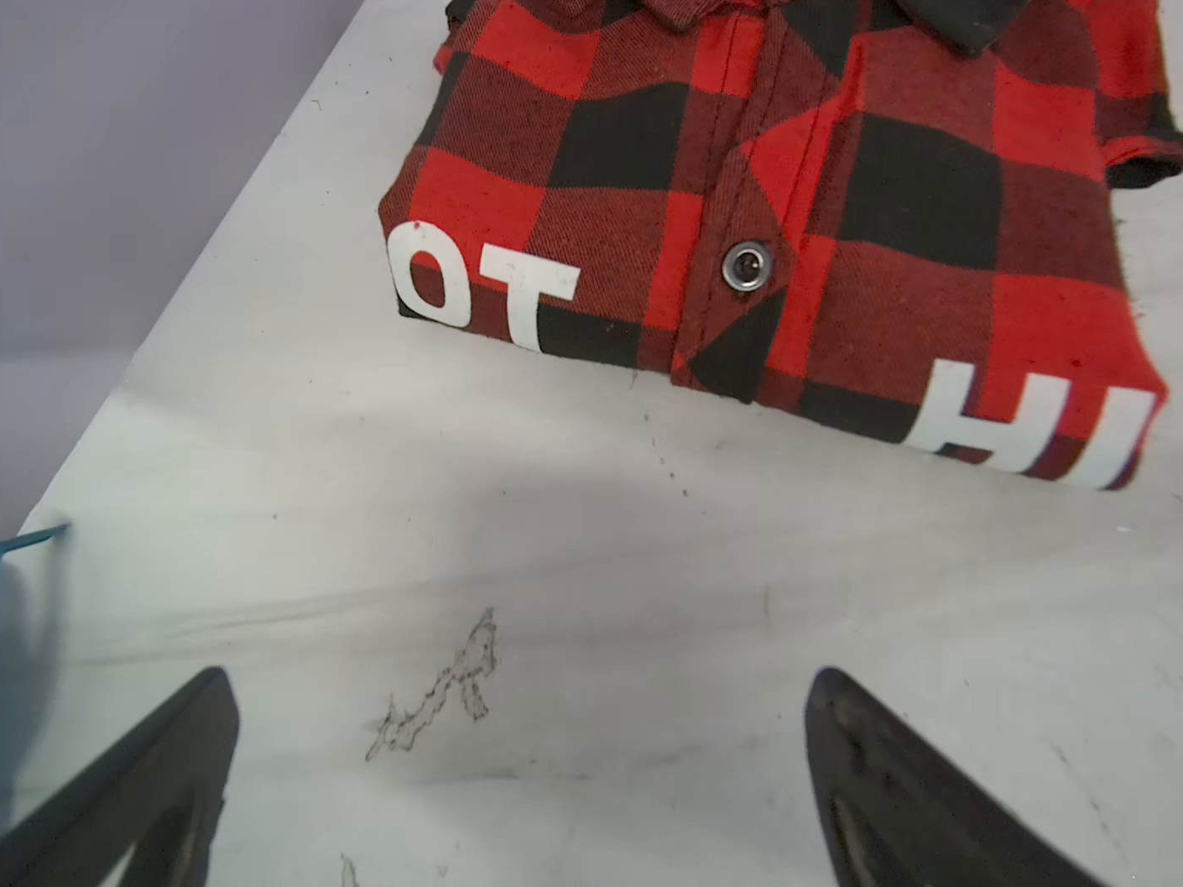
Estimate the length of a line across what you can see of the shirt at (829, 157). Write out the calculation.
True size ≈ 21.6 cm
Opposite edges: (427, 119), (1132, 187)
Size in the image = √((1132 - 427)² + (187 - 119)²) = 708 px
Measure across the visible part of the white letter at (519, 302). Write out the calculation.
True size ≈ 2.4 cm
Opposite edges: (511, 336), (532, 256)
Size in the image = √((532 - 511)² + (336 - 256)²) = 83 px
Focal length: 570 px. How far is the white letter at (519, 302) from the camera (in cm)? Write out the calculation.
Depth = focal length · true size / size in the image = 570 · 2.4 / 83 = 16.5 cm
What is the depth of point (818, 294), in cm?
14.3
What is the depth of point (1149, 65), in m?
0.17
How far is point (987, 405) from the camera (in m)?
0.13
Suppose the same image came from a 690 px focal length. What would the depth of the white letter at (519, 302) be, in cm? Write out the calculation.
Depth = focal length · true size / size in the image = 690 · 2.4 / 83 = 20.0 cm
